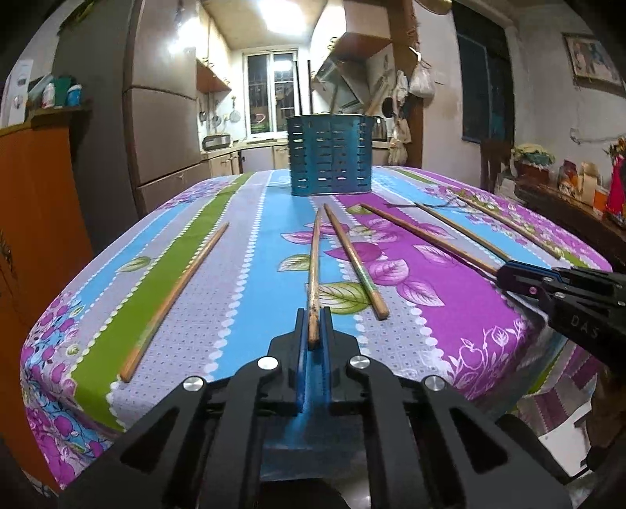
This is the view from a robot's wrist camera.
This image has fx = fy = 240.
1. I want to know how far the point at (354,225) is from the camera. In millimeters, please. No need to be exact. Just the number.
270
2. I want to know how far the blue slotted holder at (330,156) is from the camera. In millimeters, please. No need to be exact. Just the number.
373
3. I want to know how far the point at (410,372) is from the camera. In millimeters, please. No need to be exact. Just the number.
99
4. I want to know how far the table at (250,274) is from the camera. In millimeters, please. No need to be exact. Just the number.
187
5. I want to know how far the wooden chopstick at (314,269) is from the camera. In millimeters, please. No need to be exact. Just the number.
179
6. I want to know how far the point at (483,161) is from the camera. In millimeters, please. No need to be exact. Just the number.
1378
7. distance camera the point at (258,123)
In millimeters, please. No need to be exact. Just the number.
3052
